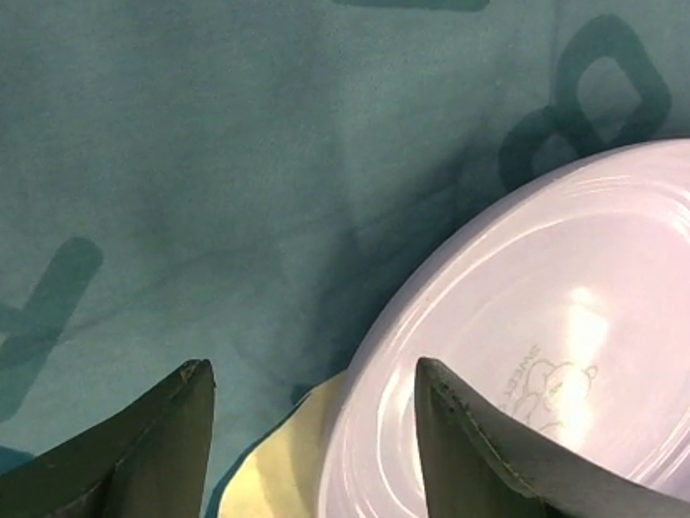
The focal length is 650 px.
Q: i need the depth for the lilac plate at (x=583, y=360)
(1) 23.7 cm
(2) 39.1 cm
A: 1
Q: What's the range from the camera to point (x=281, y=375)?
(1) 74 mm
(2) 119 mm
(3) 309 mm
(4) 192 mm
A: 4
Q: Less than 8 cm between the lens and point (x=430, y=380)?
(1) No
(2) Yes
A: 1
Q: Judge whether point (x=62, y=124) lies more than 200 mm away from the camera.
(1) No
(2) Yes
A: 1
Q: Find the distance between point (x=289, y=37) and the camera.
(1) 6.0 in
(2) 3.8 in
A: 1
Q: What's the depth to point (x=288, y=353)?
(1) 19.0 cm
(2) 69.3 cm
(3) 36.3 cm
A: 1
